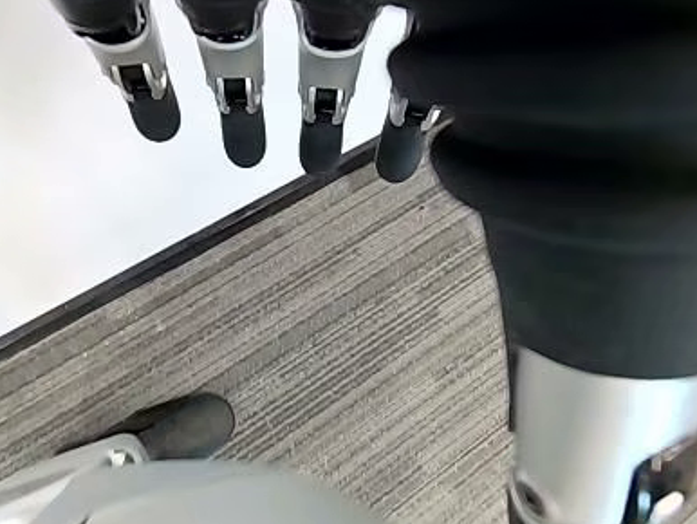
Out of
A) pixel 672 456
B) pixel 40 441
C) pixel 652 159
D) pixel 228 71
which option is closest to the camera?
pixel 652 159

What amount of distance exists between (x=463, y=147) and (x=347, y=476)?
540 millimetres

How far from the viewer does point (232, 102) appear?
179 mm

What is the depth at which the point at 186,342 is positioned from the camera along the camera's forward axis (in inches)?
21.22

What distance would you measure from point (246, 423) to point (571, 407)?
0.506 meters

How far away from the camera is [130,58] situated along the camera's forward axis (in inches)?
5.23

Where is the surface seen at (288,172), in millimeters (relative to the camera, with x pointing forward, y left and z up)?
(531, 58, 83)

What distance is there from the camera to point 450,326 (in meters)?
0.615

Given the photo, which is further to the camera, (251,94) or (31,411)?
(31,411)

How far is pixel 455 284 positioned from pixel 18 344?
44.9 centimetres

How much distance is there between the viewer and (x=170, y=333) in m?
0.537

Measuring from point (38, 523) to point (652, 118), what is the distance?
0.186 meters

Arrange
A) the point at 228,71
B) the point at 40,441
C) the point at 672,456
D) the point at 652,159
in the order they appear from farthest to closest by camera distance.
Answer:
the point at 40,441
the point at 228,71
the point at 672,456
the point at 652,159

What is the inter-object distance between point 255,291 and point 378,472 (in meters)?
0.222

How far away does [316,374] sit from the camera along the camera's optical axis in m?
0.566

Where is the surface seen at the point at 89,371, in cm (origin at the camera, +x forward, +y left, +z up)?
(50.8, 24.8, -10.5)

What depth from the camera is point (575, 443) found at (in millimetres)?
75

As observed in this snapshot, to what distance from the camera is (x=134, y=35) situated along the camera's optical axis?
4.72 inches

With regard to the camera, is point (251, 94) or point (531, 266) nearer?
point (531, 266)

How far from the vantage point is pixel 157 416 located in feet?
1.677

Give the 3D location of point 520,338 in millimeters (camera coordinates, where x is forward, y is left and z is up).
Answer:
(68, -20, -9)

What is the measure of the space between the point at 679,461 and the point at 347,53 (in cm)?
10.9

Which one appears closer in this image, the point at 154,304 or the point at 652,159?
the point at 652,159
